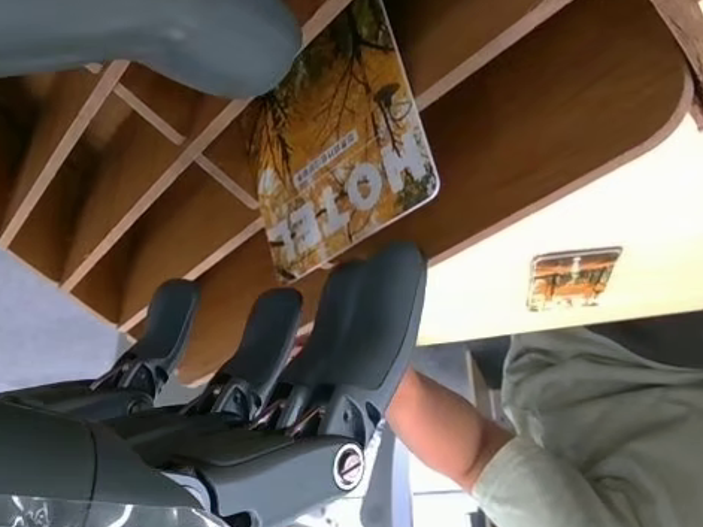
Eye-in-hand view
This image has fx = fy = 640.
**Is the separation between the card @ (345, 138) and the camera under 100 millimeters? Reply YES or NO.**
NO.

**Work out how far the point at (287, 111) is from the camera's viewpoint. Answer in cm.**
Around 16.2 centimeters.

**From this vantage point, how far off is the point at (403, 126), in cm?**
Depth: 13.5 centimeters.

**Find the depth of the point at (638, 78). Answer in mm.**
Around 130 millimeters.

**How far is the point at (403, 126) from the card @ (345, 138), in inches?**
They're about 0.7 inches apart.

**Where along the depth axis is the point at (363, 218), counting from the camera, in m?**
Roughly 0.142 meters from the viewpoint.

